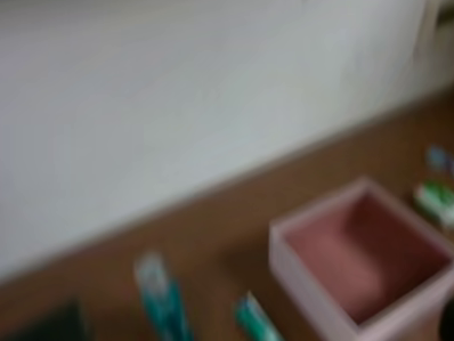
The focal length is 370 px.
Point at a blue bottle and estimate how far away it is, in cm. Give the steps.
Position in the image: (159, 291)
Opposite edges: (148, 316), (183, 305)
Size in the image = √((183 − 148)² + (316 − 305)²) = 37 px
Real size ≈ 4.0 cm
Distance from the camera = focal length × real size / size in the image = 370 × 4.0 / 37 = 40.0 cm
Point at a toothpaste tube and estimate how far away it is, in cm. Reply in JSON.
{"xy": [252, 319], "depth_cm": 51.7}
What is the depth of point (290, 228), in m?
0.553
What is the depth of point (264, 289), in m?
0.568
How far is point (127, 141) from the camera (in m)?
0.581
